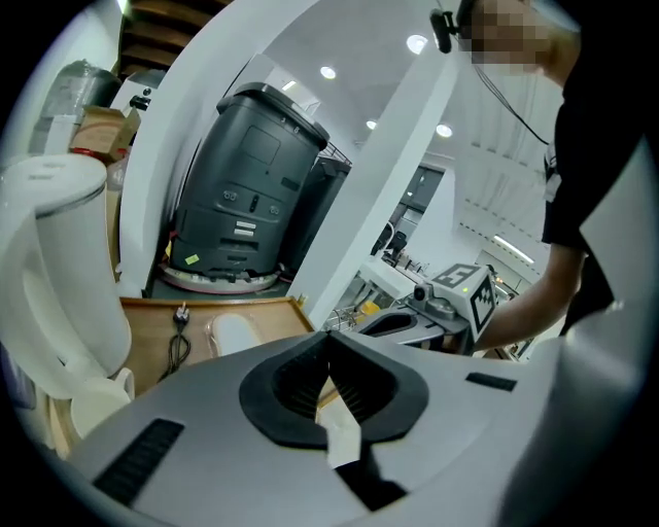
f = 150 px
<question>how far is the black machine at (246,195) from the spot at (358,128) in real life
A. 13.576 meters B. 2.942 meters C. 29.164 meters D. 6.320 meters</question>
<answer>D</answer>
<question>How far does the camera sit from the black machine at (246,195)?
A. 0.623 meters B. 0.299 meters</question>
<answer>A</answer>
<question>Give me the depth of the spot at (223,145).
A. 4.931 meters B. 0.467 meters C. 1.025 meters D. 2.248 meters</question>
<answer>B</answer>
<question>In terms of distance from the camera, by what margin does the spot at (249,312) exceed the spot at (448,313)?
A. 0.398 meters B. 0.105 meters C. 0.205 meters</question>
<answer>C</answer>
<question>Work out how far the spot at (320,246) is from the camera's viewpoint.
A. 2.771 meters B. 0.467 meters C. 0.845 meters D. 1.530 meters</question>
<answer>C</answer>
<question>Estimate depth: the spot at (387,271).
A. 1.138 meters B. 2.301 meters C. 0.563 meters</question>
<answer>A</answer>
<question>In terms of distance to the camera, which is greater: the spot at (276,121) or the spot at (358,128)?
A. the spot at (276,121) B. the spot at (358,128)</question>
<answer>B</answer>
